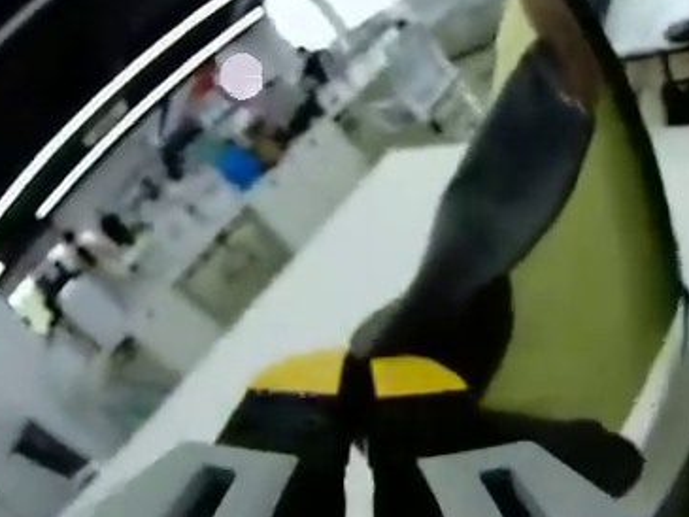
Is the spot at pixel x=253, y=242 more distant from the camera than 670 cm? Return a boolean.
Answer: false
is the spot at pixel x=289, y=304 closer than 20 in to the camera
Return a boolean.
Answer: false
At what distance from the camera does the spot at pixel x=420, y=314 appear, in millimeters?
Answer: 120 mm
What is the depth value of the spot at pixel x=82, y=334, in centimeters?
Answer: 233.8 cm
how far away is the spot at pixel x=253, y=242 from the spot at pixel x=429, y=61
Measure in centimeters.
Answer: 262.6 cm
